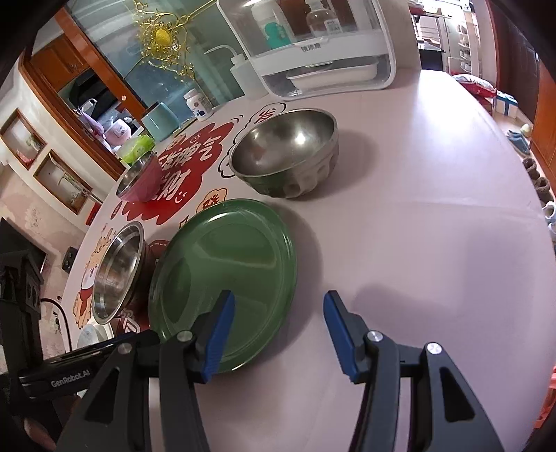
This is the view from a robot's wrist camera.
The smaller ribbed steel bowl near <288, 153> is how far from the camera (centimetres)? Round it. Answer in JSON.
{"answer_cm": 22}

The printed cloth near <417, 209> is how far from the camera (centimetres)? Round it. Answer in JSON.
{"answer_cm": 15}

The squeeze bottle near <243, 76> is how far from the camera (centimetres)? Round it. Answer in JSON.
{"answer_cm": 39}

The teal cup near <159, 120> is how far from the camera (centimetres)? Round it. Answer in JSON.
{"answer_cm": 56}

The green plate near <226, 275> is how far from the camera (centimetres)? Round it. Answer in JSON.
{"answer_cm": 19}

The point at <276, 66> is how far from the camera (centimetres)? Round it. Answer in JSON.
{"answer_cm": 27}

